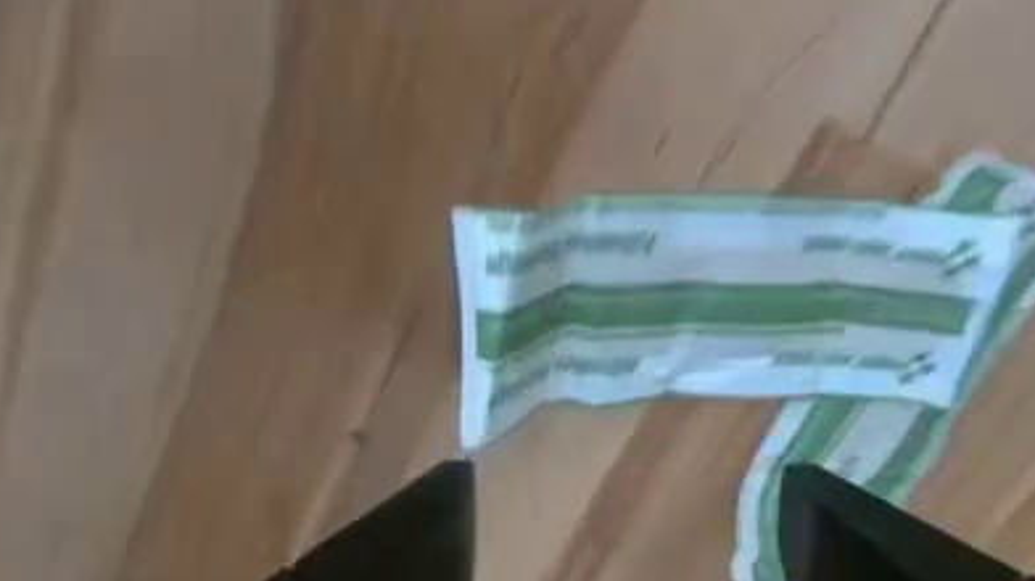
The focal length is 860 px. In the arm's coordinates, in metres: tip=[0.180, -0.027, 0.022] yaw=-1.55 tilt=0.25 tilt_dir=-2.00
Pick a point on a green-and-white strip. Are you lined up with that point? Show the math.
Green-and-white strip: at (722, 307)
Spot straight below the gripper: (578, 407)
Offset right in the image ≈ 0.023 m
Offset up in the image ≈ 0.016 m
Image right, in the arm's axes = (cos(yaw), sin(yaw)) = (cos(-1.55), sin(-1.55)) = (0.021, -1.000)
Image up, in the arm's axes = (-sin(yaw), cos(yaw)) = (1.000, 0.021)
Move = offset right · image right + offset up · image up = 0.023 · (0.021, -1.000) + 0.016 · (1.000, 0.021) = (0.016, -0.023) m
Target = tip + move = (0.180, -0.027) + (0.016, -0.023) = (0.196, -0.050) m
Length of the move = √(0.016² + (-0.023)²) = 0.028 m
Lined up (within 0.02 m)? 0.028 ≥ 0.02, so no
